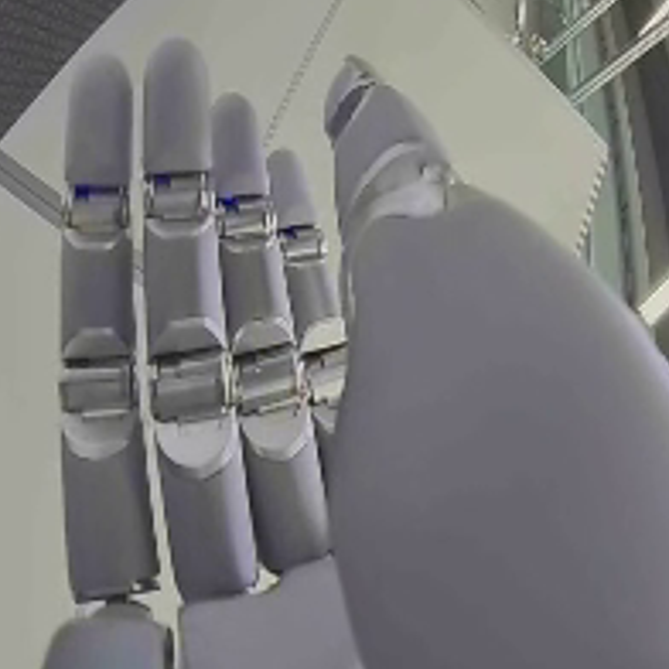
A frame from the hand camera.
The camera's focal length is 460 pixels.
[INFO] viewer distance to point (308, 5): 1.26 m
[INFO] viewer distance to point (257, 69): 1.33 m
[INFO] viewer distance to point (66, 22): 0.30 m
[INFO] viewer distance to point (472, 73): 1.24 m
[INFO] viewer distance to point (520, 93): 1.24 m
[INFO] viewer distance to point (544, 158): 1.32 m
